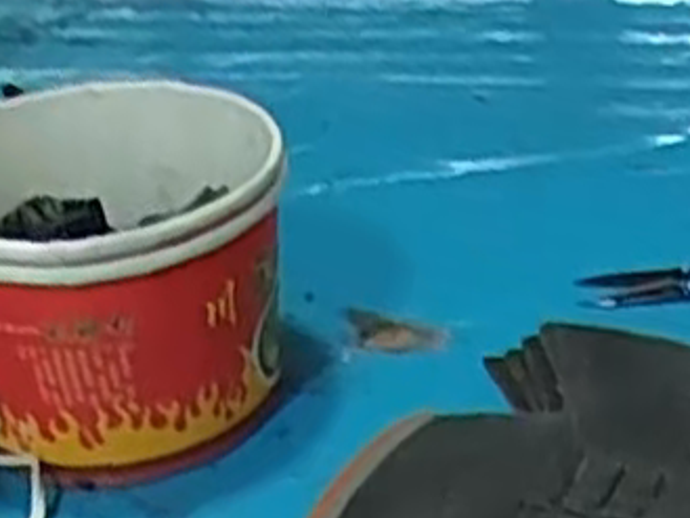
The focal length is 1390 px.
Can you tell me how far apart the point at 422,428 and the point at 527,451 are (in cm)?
3.8

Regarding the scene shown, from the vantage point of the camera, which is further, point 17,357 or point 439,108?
point 439,108

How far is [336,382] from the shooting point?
480 mm

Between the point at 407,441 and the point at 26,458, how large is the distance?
0.384ft

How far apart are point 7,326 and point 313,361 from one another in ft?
0.389

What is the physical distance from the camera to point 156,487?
43.5 centimetres

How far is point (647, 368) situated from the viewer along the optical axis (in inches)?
16.85

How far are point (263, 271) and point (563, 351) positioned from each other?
0.334 feet

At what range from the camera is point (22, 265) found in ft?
1.275

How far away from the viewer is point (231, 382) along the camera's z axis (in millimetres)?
437

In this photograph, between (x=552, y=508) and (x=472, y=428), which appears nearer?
(x=552, y=508)

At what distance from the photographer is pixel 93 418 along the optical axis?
422 mm

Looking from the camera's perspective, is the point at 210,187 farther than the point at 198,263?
Yes

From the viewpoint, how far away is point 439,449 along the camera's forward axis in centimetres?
41.4

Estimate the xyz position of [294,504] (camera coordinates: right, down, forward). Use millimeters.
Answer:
(-15, 74, 422)

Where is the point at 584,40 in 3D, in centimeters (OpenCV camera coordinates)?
(13.2, -12.1, 76.1)

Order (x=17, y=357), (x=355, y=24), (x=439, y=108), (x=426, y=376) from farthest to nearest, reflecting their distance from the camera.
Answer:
(x=355, y=24) > (x=439, y=108) > (x=426, y=376) > (x=17, y=357)

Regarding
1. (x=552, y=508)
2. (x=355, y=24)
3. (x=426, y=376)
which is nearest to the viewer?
(x=552, y=508)

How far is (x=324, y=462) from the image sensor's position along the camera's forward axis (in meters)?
0.439

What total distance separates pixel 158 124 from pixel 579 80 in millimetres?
291

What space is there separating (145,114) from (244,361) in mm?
103

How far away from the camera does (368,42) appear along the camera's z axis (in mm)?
785

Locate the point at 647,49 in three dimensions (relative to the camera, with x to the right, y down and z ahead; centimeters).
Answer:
(16.3, -11.4, 74.2)
